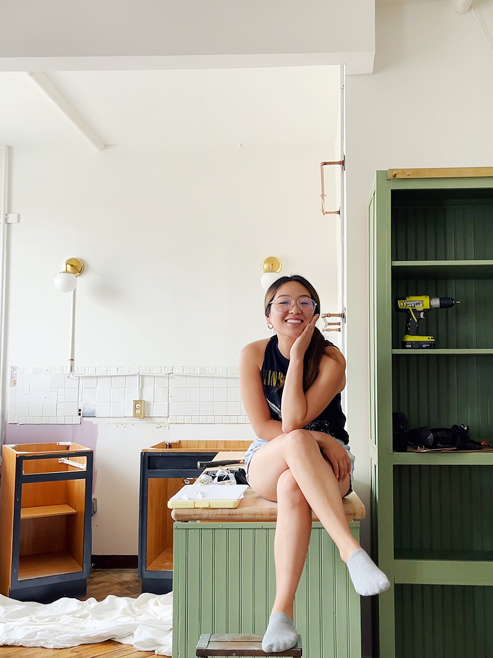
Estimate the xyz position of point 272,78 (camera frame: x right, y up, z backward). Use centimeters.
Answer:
(15, 140, -361)

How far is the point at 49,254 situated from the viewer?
15.1 ft

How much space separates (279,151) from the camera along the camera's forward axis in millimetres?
4584

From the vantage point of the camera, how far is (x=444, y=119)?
114 inches

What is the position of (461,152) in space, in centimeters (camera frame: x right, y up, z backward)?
(95, 78, -287)

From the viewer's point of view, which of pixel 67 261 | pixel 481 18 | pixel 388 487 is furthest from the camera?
pixel 67 261

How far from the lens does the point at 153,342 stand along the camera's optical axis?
14.9 feet

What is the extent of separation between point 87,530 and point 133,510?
59 centimetres

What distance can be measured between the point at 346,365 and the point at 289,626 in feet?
3.92

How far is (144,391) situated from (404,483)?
2216 mm

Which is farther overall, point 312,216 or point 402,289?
point 312,216

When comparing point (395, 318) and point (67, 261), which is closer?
point (395, 318)

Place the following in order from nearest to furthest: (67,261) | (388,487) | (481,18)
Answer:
(388,487), (481,18), (67,261)

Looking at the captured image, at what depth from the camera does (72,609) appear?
11.4ft

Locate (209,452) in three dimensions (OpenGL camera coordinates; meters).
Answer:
(-0.22, -0.75, -3.99)

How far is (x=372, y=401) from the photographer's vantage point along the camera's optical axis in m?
2.66

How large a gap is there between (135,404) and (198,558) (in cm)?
228

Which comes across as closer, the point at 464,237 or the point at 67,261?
the point at 464,237

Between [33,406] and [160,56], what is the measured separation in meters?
2.67

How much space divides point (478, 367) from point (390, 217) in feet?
2.51

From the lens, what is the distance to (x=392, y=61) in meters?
2.93

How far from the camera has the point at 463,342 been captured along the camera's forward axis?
280cm

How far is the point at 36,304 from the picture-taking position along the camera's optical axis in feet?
15.0
